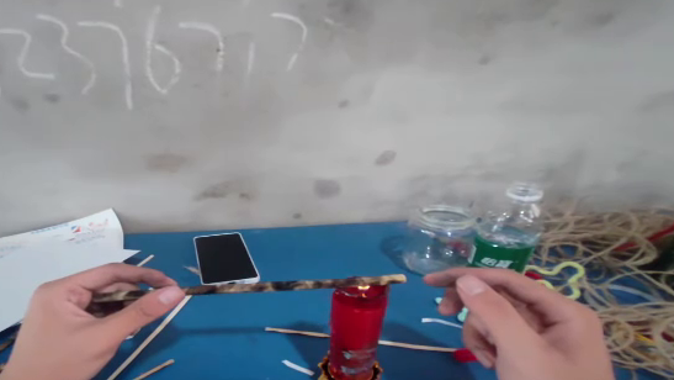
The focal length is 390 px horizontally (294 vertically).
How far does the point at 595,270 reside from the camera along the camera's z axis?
1.901ft

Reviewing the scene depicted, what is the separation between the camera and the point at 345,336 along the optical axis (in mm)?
275

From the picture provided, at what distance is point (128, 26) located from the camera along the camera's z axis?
1.678 feet

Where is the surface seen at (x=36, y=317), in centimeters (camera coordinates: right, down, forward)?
(-19.1, 10.7, 20.5)

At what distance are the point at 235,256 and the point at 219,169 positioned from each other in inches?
8.21

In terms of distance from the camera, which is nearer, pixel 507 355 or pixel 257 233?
pixel 507 355

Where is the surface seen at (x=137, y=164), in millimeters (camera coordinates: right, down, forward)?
(-333, -57, 610)

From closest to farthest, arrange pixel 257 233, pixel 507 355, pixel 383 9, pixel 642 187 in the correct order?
pixel 507 355 < pixel 383 9 < pixel 257 233 < pixel 642 187

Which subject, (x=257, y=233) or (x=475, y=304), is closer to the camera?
(x=475, y=304)

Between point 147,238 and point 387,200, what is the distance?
1.431 ft

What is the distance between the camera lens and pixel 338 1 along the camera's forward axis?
55.9 centimetres

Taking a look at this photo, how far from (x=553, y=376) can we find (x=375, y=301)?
104mm

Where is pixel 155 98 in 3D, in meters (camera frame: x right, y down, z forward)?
(-0.272, -0.181, 0.565)

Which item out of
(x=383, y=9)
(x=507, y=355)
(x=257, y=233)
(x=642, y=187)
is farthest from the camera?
(x=642, y=187)

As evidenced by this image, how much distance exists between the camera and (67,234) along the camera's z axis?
59.2cm

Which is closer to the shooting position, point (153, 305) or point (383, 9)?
point (153, 305)

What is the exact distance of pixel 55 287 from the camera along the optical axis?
218mm

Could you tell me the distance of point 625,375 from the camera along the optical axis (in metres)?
0.393

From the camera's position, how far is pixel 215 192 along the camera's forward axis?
0.663m

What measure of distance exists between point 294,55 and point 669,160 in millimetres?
681

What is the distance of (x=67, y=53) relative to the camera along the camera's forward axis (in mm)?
510

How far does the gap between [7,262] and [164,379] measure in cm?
40.5

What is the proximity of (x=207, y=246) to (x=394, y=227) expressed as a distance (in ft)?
1.068
